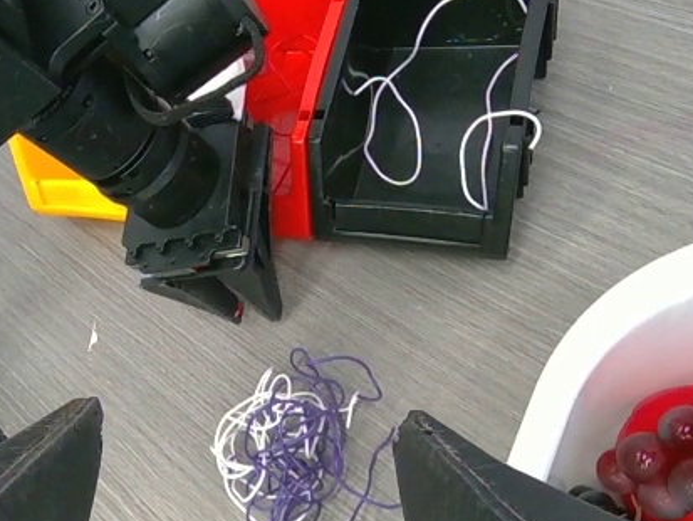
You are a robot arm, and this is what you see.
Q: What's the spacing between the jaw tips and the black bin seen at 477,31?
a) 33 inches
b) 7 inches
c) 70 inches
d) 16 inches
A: d
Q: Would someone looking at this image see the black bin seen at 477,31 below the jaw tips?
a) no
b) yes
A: a
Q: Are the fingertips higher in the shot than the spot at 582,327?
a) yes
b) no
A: b
